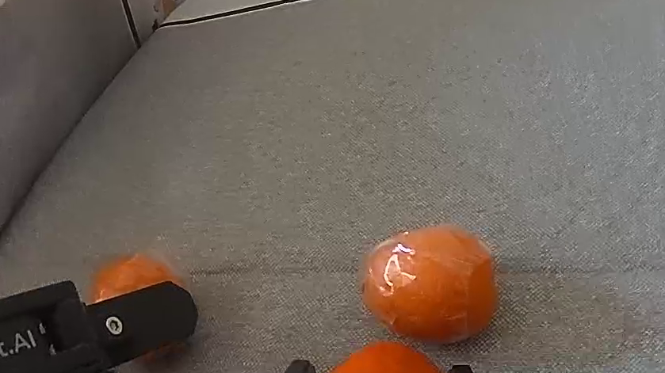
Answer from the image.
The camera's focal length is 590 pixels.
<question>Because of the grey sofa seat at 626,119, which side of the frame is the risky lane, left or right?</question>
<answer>Right.</answer>
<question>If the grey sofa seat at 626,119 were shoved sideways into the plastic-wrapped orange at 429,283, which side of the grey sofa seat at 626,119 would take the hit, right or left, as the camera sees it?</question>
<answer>Left.</answer>
